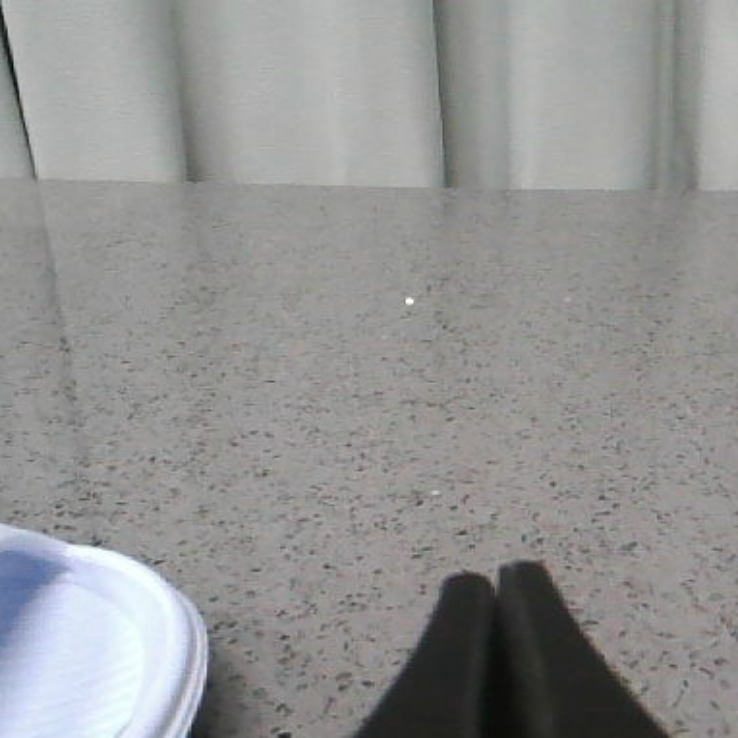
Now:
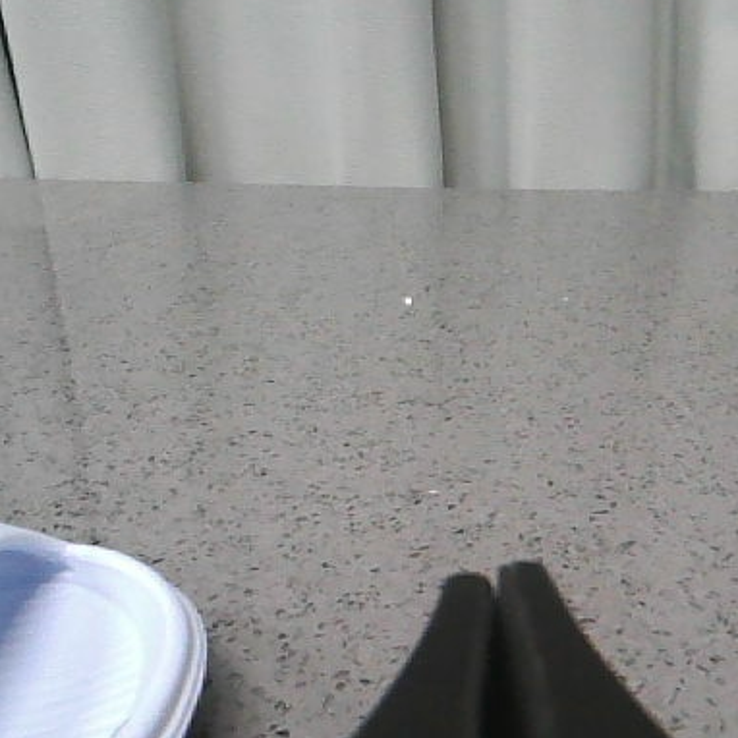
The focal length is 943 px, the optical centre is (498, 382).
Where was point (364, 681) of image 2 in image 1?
[366, 683]
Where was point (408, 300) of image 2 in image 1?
[410, 300]
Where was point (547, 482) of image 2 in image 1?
[550, 482]
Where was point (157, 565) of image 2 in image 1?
[158, 566]
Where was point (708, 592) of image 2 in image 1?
[711, 593]
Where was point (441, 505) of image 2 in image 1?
[443, 506]
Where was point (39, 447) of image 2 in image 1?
[40, 447]
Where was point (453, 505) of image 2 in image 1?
[455, 506]
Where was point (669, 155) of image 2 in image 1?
[671, 155]
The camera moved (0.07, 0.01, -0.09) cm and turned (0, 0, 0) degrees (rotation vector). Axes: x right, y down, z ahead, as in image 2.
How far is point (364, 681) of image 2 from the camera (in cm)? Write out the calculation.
Match in image 1: (366, 683)
Lens distortion: small
Corrected for the turn = (366, 683) rotated by (0, 0, 0) degrees = (366, 683)
Shift in x = 366 - 364 = 2 px, too small to triangulate
Depth by eye ≈ 21.7 cm
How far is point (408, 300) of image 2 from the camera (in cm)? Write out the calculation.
Match in image 1: (410, 300)
Lens distortion: small
Corrected for the turn = (410, 300) rotated by (0, 0, 0) degrees = (410, 300)
Shift in x = 410 - 408 = 2 px, too small to triangulate
Depth by eye ≈ 43.3 cm
